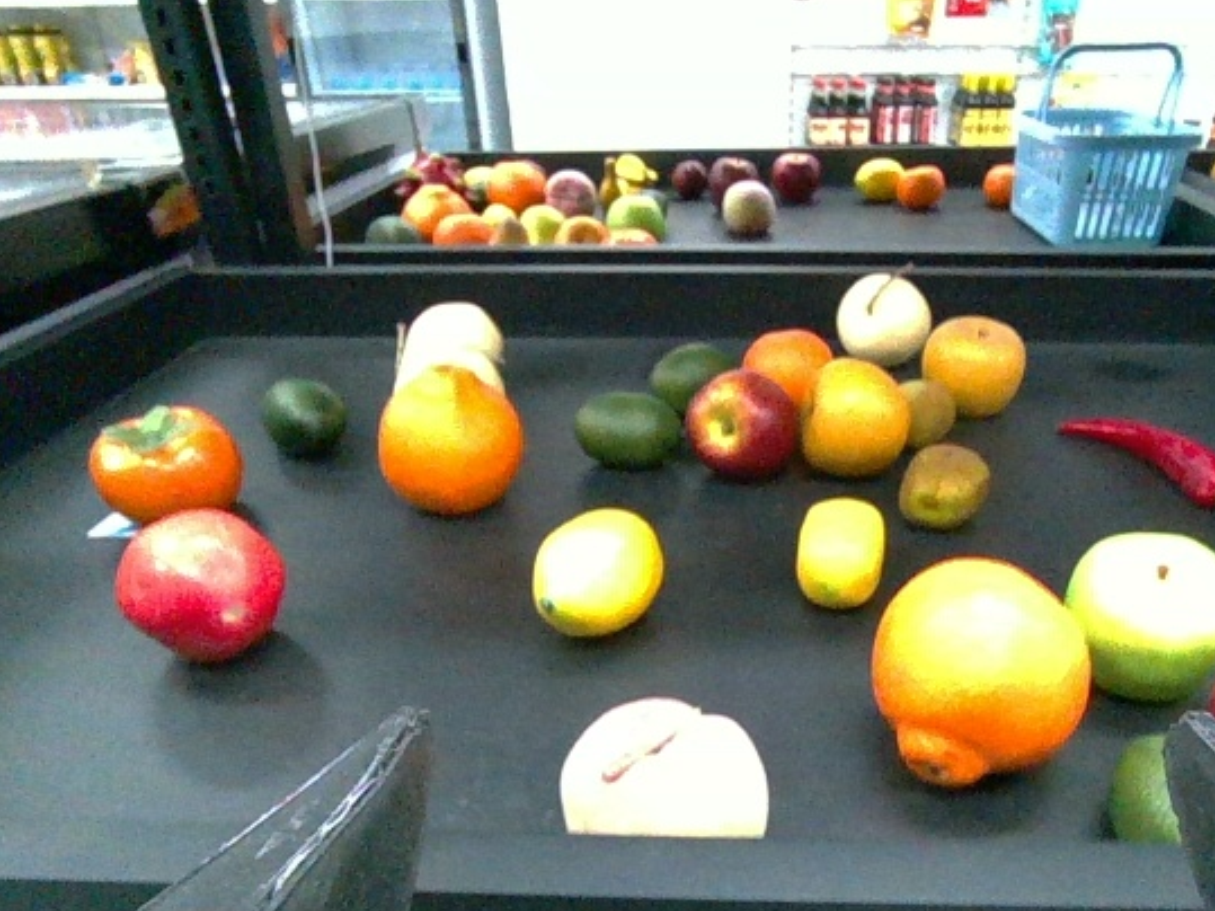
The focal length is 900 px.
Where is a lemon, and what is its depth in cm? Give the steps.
Pixel: (596, 569)
Endpoints: (533, 573), (663, 573)
Size in pixels = 663 - 533 = 130 px
True size: about 7.4 cm
Distance = focal length * true size / size in pixels = 900 * 7.4 / 130 = 51.2 cm
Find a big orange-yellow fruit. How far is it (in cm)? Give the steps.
Pixel: (981, 661)
Endpoints: (949, 561), (1009, 771)
Size in pixels = sqrt((1009 - 949)^2 + (771 - 561)^2) = 218 px
True size: about 9.7 cm
Distance = focal length * true size / size in pixels = 900 * 9.7 / 218 = 40.0 cm
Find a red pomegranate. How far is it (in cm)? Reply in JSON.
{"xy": [197, 582], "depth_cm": 46.3}
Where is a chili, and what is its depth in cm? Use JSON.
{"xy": [1162, 463], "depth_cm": 68.5}
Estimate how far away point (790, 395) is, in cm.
69.8
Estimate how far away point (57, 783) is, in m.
0.42
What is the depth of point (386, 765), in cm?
8.7
